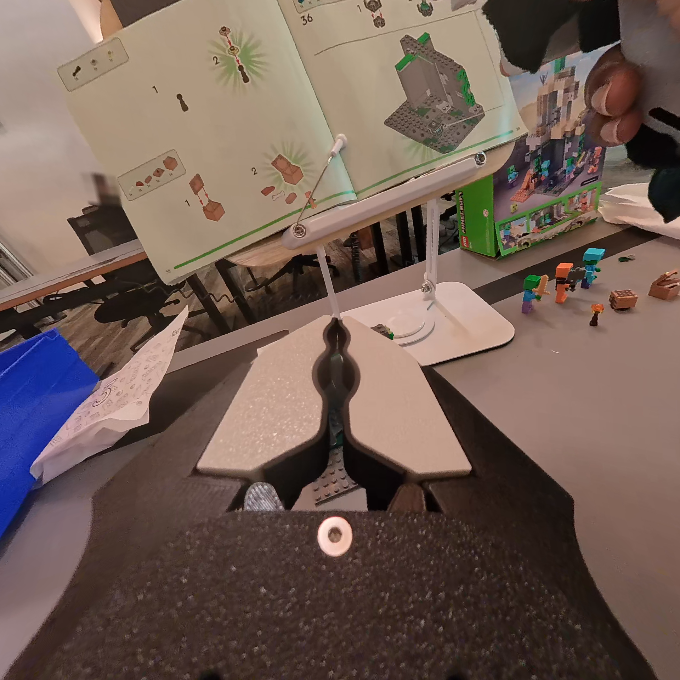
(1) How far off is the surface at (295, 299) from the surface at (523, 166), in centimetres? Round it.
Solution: 197 cm
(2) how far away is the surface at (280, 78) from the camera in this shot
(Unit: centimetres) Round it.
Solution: 23 cm
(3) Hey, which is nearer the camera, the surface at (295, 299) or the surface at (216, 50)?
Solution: the surface at (216, 50)
